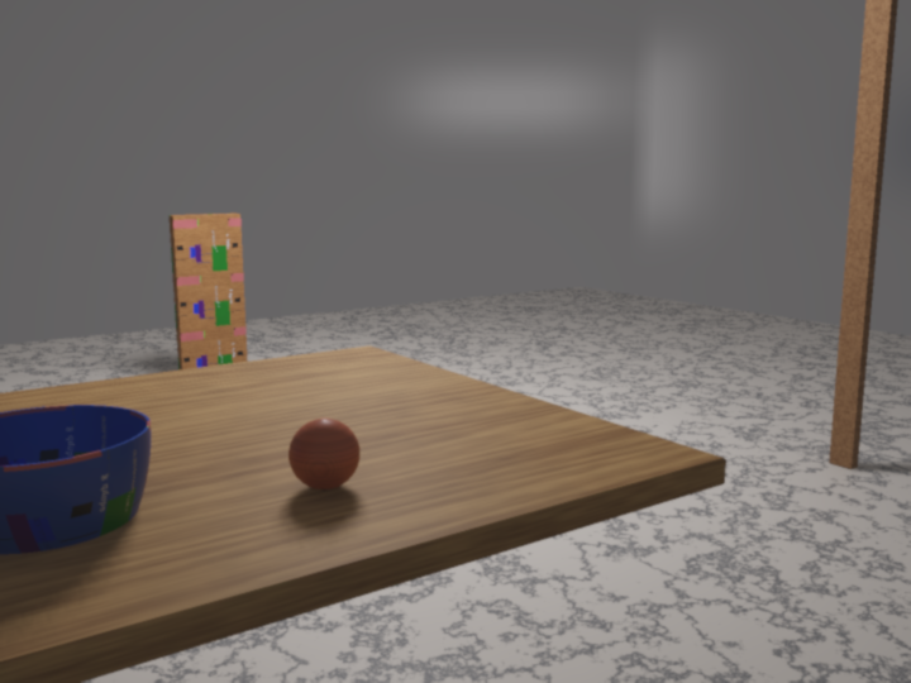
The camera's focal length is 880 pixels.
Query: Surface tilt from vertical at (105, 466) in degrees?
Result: 4
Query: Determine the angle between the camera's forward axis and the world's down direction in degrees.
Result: 79
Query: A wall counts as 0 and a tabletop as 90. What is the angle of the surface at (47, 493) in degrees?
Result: 7
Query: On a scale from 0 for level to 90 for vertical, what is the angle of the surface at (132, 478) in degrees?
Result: 80
